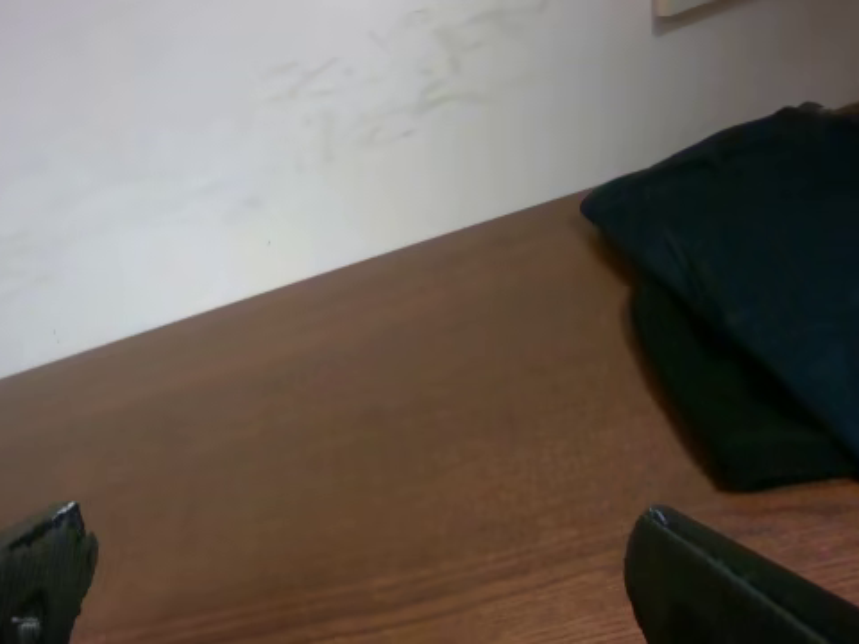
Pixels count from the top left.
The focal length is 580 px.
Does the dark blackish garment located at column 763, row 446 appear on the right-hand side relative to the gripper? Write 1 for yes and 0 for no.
1
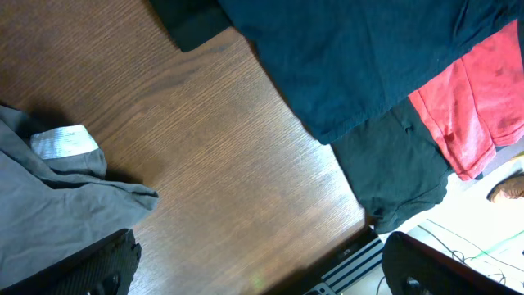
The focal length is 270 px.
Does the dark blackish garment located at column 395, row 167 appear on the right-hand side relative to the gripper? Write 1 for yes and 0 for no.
1
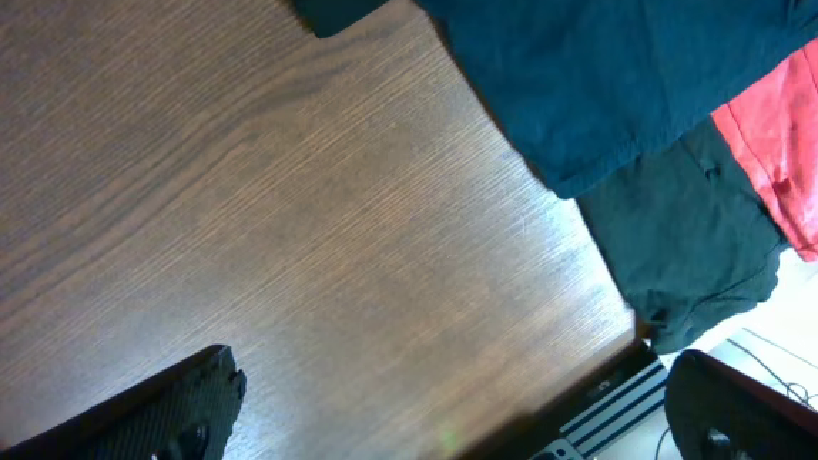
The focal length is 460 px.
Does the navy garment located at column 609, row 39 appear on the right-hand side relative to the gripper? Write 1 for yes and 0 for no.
1
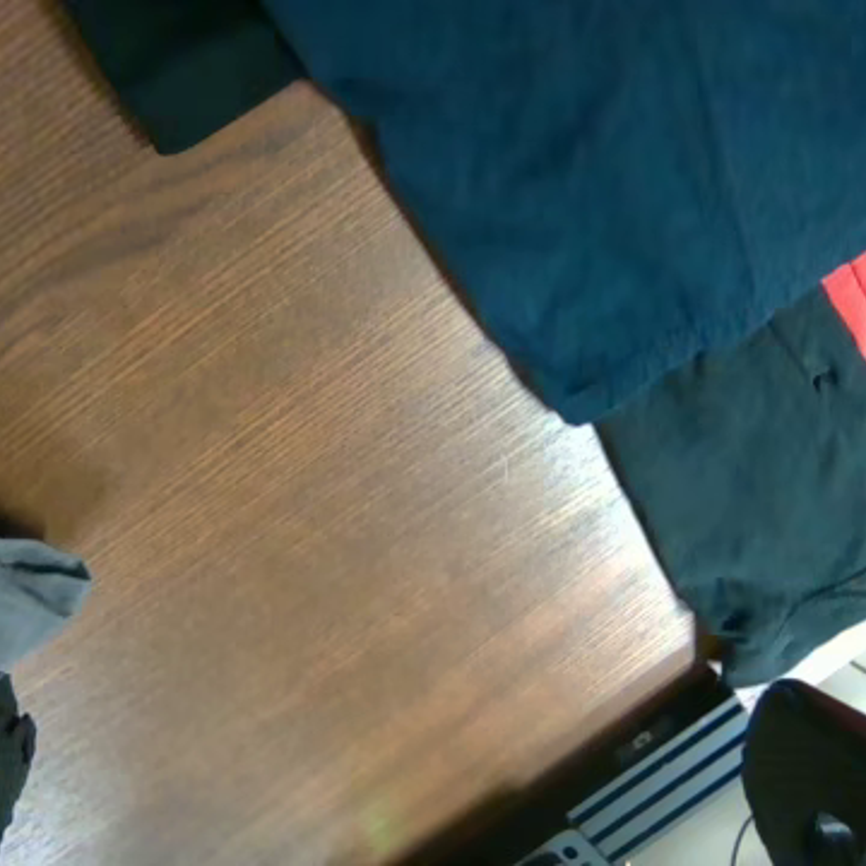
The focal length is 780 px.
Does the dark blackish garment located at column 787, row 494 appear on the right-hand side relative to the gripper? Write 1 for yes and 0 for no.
1
